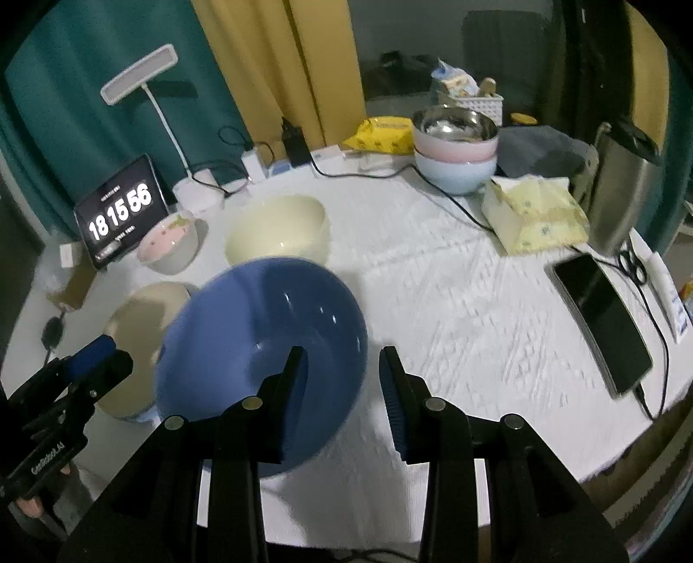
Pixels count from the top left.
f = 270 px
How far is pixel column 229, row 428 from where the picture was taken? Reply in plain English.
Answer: Roughly 63 mm from the viewpoint.
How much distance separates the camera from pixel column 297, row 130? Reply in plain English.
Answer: Around 404 mm.
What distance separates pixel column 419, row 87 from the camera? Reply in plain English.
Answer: 578 mm or so.
